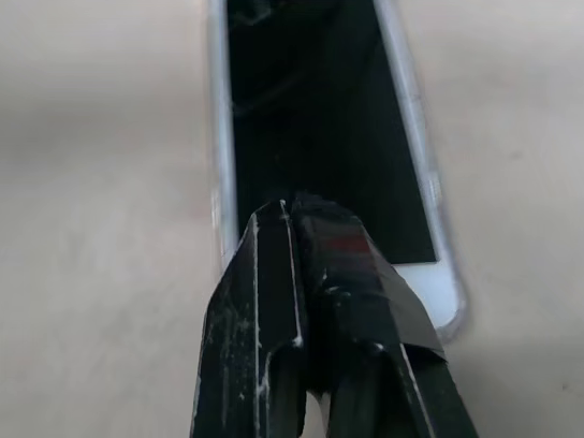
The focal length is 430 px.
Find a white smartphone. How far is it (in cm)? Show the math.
Position in the image: (319, 115)
Opposite edges: (217, 167), (425, 131)
Size in pixels = sqrt((425 - 217)**2 + (167 - 131)**2) = 211 px
Physical size ~ 5.8 cm
Depth = focal length * physical size / size in pixels = 430 * 5.8 / 211 = 11.8 cm
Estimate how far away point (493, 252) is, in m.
0.11
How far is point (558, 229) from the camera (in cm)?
10.9
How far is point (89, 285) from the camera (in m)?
0.10
